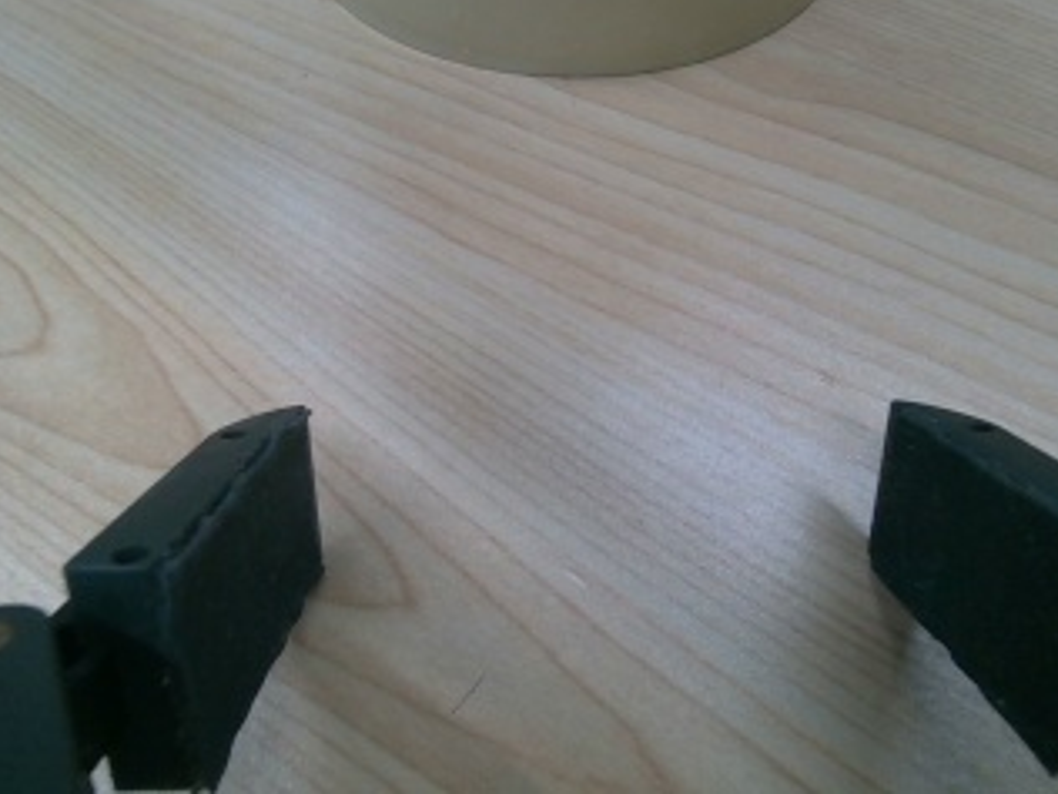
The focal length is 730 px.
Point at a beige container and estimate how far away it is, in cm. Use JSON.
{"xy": [567, 31], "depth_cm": 14.1}
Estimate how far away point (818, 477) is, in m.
0.107
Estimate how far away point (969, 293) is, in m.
0.123
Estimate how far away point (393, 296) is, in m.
0.123
